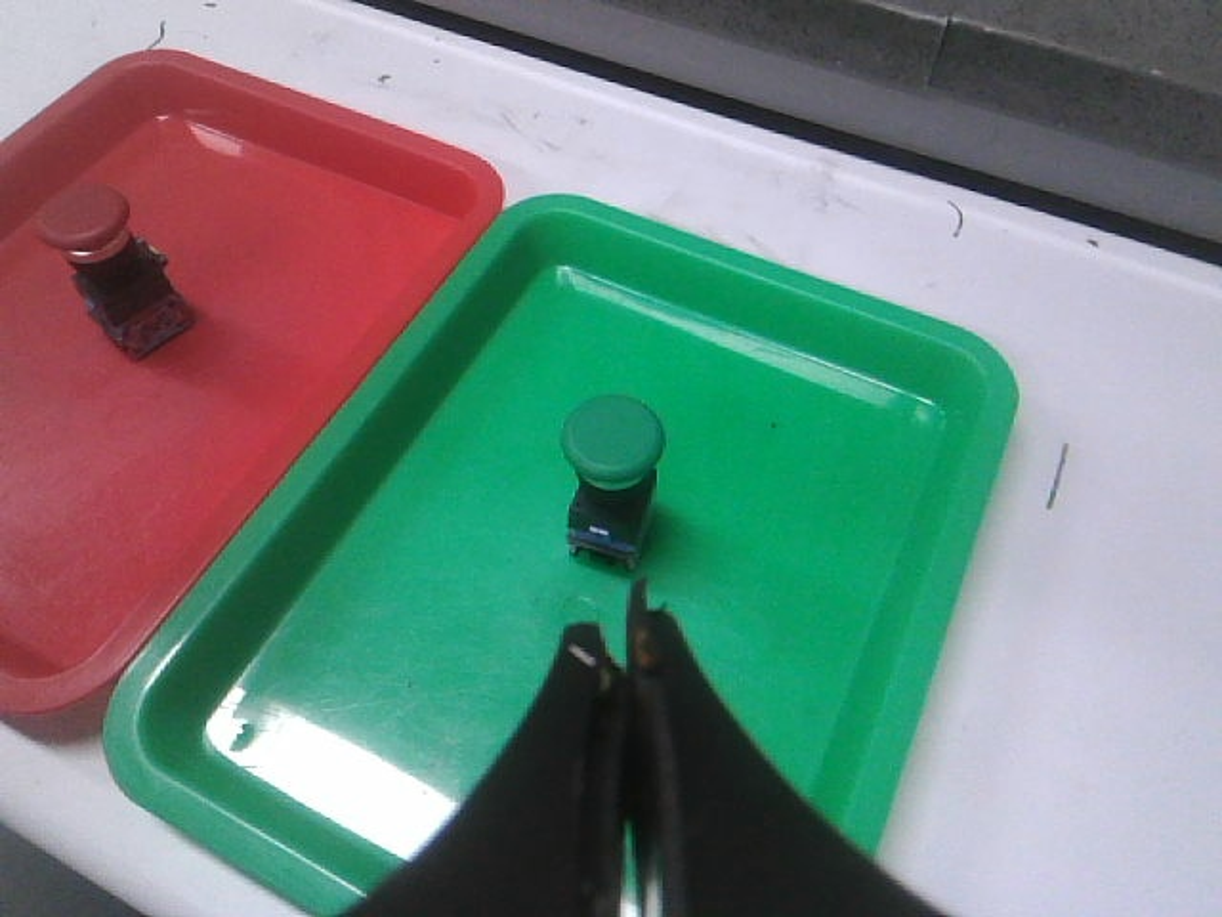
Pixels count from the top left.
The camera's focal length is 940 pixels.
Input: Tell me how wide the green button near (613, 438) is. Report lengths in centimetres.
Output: I'd put it at 3.7cm.
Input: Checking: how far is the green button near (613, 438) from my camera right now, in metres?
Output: That's 0.340m.
